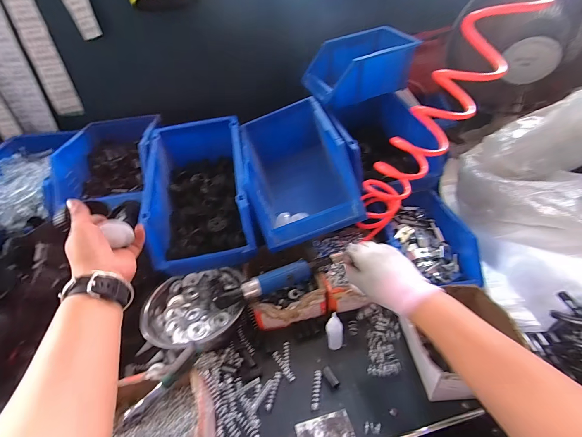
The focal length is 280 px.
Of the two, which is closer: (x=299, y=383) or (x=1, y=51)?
(x=299, y=383)

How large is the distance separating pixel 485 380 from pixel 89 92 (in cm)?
104.2

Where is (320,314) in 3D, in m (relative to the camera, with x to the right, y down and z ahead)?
(0.054, 0.178, 0.521)

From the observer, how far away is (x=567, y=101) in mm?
531

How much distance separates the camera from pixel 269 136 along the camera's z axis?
720 millimetres

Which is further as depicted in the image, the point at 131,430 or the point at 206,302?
the point at 206,302

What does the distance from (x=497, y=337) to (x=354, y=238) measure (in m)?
0.33

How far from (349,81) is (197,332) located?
1.998 ft

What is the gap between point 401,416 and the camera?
1.302 feet

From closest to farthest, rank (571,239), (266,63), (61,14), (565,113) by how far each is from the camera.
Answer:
1. (571,239)
2. (565,113)
3. (61,14)
4. (266,63)

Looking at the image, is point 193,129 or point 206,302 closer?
point 206,302

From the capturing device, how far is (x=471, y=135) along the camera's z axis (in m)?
1.13

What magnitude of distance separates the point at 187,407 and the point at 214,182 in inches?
17.45

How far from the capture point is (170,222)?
0.61 metres

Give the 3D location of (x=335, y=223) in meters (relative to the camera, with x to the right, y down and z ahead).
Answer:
(0.083, 0.010, 0.529)

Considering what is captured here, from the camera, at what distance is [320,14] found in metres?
1.19

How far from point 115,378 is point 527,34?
4.289 feet

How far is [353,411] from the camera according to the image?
408 millimetres

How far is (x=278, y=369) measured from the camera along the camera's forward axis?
458mm

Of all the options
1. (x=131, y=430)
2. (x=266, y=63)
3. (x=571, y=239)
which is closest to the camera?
(x=131, y=430)

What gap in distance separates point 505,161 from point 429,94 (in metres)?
0.38

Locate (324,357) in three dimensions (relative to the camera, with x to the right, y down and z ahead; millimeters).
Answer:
(56, 235, 478)

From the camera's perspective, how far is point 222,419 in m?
0.41
